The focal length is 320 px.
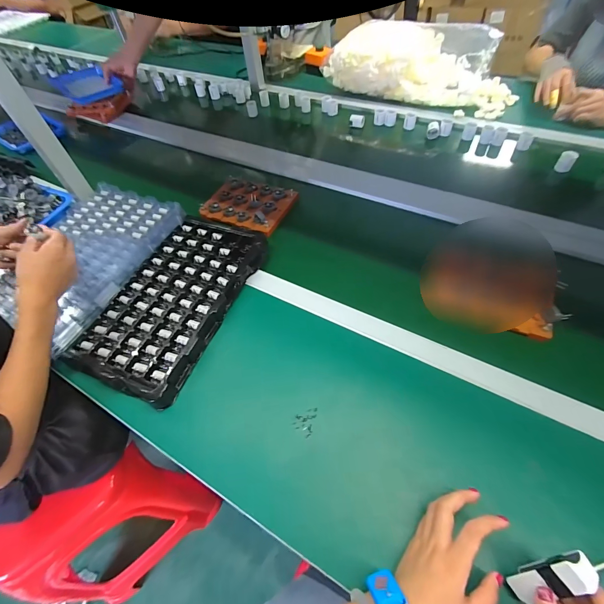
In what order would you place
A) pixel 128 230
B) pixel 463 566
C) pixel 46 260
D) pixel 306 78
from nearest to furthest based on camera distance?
pixel 463 566 < pixel 46 260 < pixel 128 230 < pixel 306 78

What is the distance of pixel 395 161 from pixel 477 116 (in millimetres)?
846

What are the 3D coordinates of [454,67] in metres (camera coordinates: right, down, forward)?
(0.461, -0.707, 0.975)

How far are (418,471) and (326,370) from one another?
7.43 inches

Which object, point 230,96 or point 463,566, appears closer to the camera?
point 463,566

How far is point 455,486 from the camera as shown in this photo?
0.414 metres

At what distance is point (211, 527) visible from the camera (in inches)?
38.08

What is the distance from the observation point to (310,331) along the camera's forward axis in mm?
546

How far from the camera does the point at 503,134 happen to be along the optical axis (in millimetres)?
790

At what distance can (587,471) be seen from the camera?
1.294 ft

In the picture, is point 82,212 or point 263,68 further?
point 263,68

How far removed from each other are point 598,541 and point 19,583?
947 millimetres

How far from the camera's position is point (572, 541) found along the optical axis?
35.9cm

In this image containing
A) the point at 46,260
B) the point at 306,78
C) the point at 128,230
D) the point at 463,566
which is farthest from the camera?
the point at 306,78

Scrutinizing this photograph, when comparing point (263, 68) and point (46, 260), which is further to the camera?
point (263, 68)

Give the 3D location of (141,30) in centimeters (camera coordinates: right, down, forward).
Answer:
(-51.2, -86.8, 103.4)

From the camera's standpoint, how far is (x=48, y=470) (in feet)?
1.754

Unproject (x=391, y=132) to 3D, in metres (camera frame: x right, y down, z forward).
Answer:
(0.260, -0.490, 0.935)

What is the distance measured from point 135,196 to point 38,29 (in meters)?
1.908

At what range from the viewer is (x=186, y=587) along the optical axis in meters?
0.899

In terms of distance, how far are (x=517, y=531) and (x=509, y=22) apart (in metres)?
2.659

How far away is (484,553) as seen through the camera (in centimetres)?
36.7

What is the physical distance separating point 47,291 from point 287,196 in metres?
0.490
